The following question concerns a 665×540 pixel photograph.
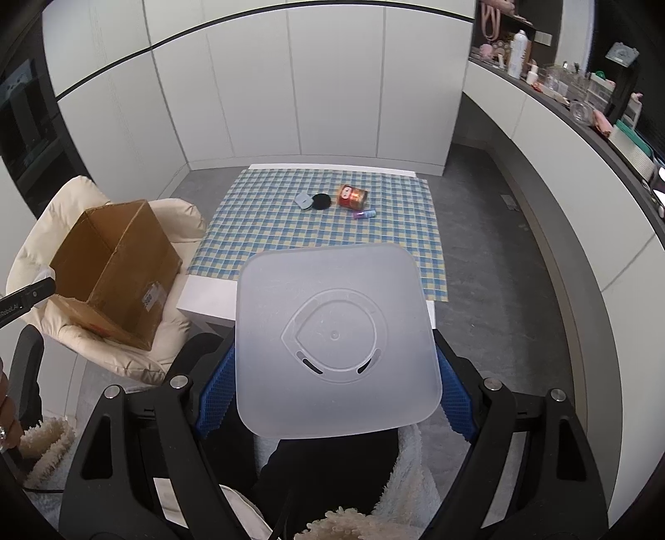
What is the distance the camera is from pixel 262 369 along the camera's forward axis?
0.09m

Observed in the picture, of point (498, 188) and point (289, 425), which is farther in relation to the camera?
point (498, 188)

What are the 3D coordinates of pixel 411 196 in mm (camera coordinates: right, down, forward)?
(218, -186, 683)

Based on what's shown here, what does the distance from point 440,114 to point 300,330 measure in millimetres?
1500

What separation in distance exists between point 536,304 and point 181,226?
1.48 meters

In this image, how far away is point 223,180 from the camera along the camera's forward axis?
60.35 inches

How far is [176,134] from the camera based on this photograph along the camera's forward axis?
1.40 m

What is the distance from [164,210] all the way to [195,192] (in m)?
1.04

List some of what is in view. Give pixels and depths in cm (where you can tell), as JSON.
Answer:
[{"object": "red-gold can", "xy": [353, 196], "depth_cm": 61.0}, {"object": "frosted square plastic lid", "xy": [336, 336], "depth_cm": 9.8}, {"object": "cluttered counter", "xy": [581, 95]}, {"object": "checked table", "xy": [257, 232], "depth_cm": 61.2}, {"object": "small purple tube", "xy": [364, 214], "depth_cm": 63.3}, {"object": "cardboard box", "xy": [112, 266], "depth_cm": 35.6}]

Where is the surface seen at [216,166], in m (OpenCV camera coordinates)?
(-0.848, -0.701, 1.634)

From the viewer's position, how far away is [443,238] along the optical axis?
3.903 feet

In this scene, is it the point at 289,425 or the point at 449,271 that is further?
the point at 449,271

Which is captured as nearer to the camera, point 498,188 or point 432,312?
point 432,312

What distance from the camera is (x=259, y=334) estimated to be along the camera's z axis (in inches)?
3.84

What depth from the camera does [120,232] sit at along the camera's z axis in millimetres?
532

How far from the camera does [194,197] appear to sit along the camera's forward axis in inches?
57.14

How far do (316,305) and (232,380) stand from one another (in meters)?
0.05

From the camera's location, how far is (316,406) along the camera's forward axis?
8.6cm
